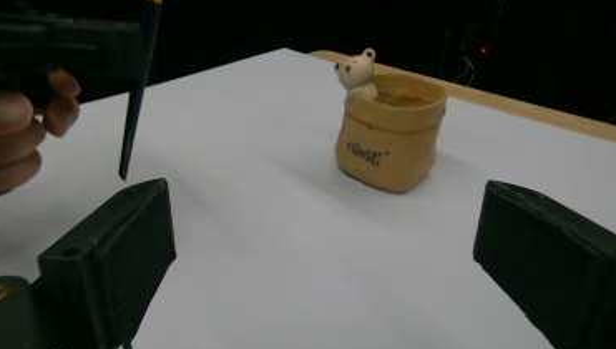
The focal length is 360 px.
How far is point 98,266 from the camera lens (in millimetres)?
62

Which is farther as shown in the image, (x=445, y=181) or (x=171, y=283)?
(x=445, y=181)

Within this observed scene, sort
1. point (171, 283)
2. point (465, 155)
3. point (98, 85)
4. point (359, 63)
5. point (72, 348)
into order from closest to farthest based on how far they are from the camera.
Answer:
point (72, 348)
point (171, 283)
point (359, 63)
point (465, 155)
point (98, 85)

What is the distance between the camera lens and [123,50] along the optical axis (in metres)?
0.172

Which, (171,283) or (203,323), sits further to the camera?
(171,283)

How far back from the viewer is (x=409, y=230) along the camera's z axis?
26.5 cm

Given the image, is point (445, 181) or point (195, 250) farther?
point (445, 181)

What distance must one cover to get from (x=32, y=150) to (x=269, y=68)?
408 mm

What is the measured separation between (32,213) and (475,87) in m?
2.023

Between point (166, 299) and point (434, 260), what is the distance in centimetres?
17.2

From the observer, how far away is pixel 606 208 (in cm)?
28.3

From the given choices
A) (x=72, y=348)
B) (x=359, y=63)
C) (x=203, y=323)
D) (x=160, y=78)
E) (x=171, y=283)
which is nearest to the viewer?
(x=72, y=348)

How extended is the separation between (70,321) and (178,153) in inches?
12.40

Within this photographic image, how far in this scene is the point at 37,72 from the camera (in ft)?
0.544

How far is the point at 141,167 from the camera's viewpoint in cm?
34.0

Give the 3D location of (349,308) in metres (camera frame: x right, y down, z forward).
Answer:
(0.024, 0.078, 0.210)

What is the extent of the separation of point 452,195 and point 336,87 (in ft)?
0.865

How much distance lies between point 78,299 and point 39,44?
15.8 cm

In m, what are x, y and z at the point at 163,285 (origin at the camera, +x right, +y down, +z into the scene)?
(-0.092, 0.070, 0.224)

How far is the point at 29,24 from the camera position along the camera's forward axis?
183 mm

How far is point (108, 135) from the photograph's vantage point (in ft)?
1.289

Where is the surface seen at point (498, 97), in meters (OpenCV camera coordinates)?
(0.266, -0.108, 0.516)

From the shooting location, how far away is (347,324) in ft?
0.659
